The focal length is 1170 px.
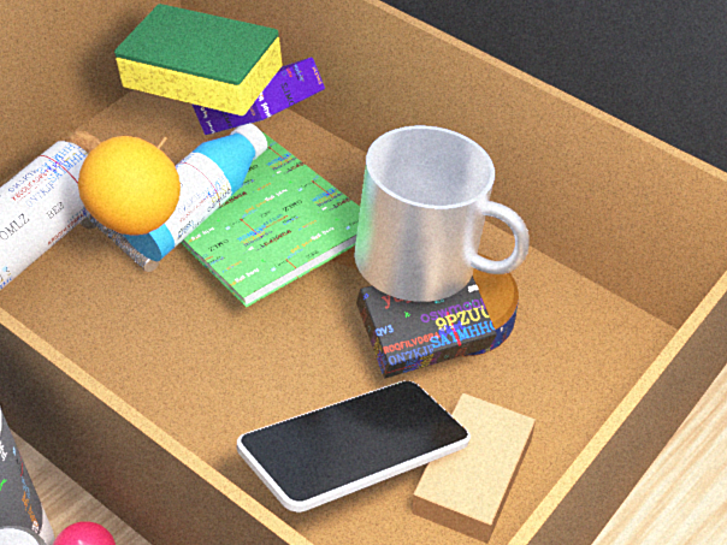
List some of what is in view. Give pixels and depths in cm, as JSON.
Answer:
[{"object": "sponge", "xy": [200, 58], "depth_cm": 90.1}, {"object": "phone", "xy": [350, 444], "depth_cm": 78.8}, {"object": "mug", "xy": [427, 235], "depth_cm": 79.3}]

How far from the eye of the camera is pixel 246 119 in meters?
0.953

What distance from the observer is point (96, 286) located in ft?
3.133

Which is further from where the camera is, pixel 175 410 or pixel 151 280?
pixel 151 280

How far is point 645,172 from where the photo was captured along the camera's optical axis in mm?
841

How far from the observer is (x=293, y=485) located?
2.444 feet

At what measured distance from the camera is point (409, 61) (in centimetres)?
93.8

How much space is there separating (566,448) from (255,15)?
1.544 feet

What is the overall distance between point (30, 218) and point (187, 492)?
1.036ft

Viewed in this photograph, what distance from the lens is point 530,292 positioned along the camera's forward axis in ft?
3.113

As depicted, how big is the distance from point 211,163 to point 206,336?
0.140 meters

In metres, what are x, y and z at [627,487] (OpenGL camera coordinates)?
(0.184, -0.150, -0.810)

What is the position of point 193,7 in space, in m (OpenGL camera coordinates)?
(-0.160, 0.248, -1.095)

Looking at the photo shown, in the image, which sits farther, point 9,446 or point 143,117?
point 143,117

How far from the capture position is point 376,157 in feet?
2.718

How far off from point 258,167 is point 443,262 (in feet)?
0.845

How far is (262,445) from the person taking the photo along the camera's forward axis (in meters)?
0.772

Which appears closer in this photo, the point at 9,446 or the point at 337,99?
the point at 9,446
